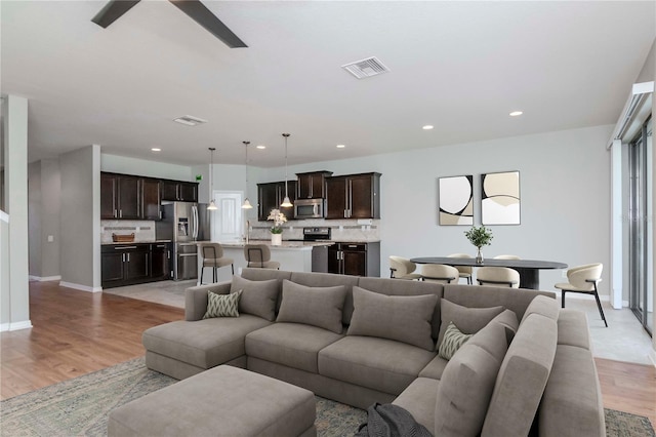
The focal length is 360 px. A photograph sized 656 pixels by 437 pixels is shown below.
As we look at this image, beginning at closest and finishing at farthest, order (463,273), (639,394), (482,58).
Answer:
(639,394) < (482,58) < (463,273)

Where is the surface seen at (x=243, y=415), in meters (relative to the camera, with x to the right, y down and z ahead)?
(-0.39, 0.91, 1.67)

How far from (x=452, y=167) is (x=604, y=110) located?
252cm

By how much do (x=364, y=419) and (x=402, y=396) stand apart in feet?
2.03

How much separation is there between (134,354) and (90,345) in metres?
0.67

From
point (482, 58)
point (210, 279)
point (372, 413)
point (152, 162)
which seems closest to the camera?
point (372, 413)

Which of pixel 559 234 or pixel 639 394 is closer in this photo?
pixel 639 394

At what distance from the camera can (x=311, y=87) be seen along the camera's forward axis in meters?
4.02

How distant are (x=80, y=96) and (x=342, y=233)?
555 cm

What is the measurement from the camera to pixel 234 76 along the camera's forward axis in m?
3.72

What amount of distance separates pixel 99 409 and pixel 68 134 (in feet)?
17.4

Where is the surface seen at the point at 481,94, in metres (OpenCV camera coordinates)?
(1.80, -1.45, 4.27)

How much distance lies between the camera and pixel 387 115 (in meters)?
5.02

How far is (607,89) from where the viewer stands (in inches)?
162

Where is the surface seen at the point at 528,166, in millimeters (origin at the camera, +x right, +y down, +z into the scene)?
(3441, -889, 6230)

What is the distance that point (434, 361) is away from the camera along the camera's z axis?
225 cm

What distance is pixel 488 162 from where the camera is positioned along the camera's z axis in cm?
661

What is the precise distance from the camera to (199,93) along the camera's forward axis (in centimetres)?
424

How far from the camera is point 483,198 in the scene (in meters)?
6.66

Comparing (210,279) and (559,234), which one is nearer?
(559,234)

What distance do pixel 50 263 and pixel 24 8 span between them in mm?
7747

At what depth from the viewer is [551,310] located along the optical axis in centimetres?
193

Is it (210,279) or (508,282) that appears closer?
(508,282)
